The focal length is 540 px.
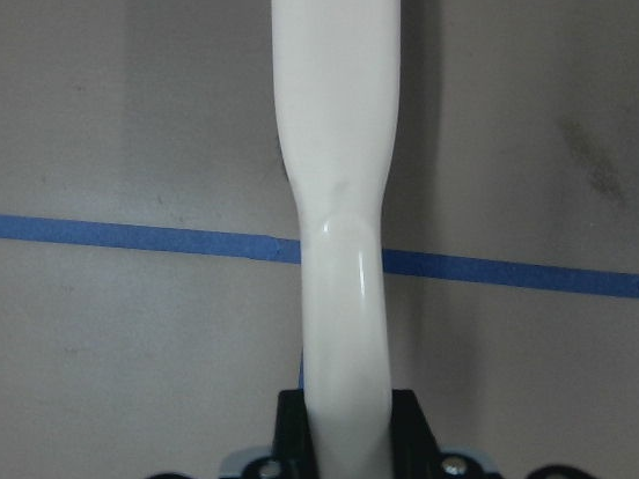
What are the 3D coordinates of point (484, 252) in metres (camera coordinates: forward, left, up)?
(0.221, -0.067, -0.005)

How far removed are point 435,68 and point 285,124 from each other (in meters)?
0.094

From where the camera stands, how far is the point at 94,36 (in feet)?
0.697

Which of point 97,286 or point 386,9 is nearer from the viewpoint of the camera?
point 386,9

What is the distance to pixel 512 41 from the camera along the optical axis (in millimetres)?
212

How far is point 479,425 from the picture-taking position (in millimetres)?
229

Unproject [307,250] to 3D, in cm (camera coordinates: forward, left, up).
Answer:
(14.3, 0.3, -0.3)

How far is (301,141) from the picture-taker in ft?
0.472

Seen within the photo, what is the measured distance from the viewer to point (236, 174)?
218 millimetres

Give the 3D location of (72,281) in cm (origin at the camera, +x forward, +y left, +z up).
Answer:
(22.3, 10.3, -1.8)

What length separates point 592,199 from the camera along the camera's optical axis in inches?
8.61

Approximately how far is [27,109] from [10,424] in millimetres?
134

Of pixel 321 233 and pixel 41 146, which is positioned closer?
pixel 321 233

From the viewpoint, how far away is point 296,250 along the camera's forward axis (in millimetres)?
221

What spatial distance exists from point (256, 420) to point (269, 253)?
72 mm

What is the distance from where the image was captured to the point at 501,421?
22.9 centimetres

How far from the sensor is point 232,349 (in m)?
0.226

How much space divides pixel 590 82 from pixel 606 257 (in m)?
0.070

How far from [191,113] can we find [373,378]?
0.134m

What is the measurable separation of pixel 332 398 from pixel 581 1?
0.182 m
